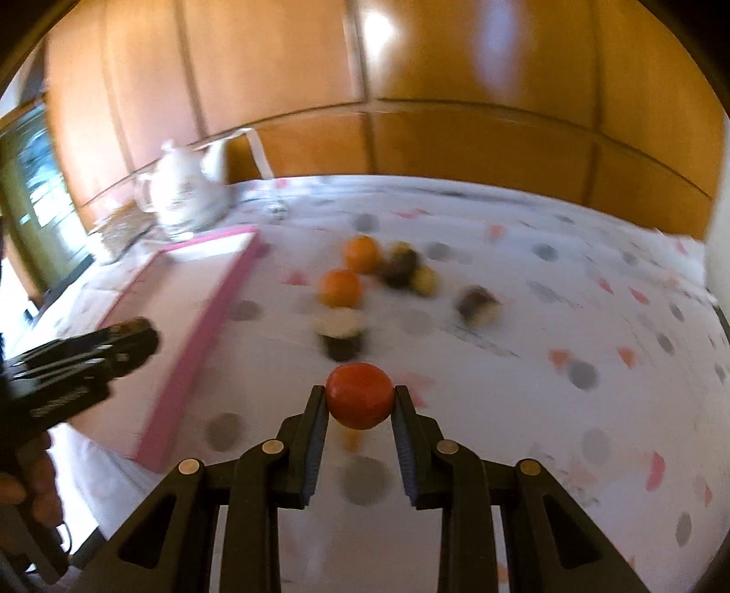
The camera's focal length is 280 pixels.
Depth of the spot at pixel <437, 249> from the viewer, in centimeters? Roughly 30.7 centimeters.
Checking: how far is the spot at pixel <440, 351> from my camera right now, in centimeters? It's 21.2 centimeters away.
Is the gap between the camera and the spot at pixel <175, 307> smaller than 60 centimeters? yes
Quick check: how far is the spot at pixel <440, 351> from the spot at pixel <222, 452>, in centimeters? Roughly 17.7 centimeters in a straight line.
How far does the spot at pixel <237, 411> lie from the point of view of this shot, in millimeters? It's about 182 millimeters away.
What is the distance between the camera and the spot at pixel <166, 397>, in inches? Approximately 6.4 inches.
